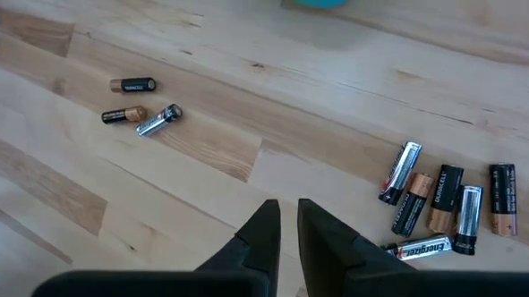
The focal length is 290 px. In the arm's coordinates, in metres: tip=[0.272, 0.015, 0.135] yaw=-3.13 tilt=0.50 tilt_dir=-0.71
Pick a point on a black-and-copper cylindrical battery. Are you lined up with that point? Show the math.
Black-and-copper cylindrical battery: at (414, 199)
Spot straight below the gripper: (337, 181)
Offset right in the image ≈ 0.056 m
Offset up in the image ≈ -0.011 m
Image right, in the arm's axes = (cos(yaw), sin(yaw)) = (cos(-3.13), sin(-3.13)) = (-1.000, -0.012)
Image up, in the arm's axes = (-sin(yaw), cos(yaw)) = (0.012, -1.000)
Move = offset right × image right + offset up × image up = 0.056 × (-1.000, -0.012) + (-0.011) × (0.012, -1.000) = (-0.056, 0.010) m
New position = tip + move = (0.272, 0.015) + (-0.056, 0.010) = (0.216, 0.025) m
Length of the move = √((-0.056)² + 0.010²) = 0.057 m
Lined up (within 0.02 m)? 0.057 ≥ 0.02, so no
